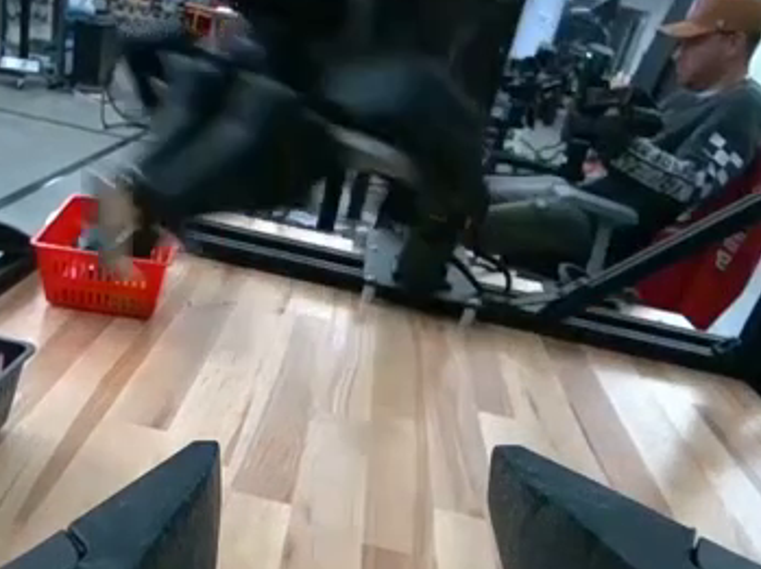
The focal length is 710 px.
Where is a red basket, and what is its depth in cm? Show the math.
Pixel: (79, 286)
Edges: (42, 232), (156, 301)
Span in the image = √((156 - 42)² + (301 - 232)²) = 133 px
Physical span ≈ 12.1 cm
Distance = focal length × physical span / span in the image = 710 × 12.1 / 133 = 64.6 cm
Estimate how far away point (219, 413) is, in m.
0.503
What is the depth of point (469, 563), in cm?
41.1
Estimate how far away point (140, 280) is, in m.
0.594
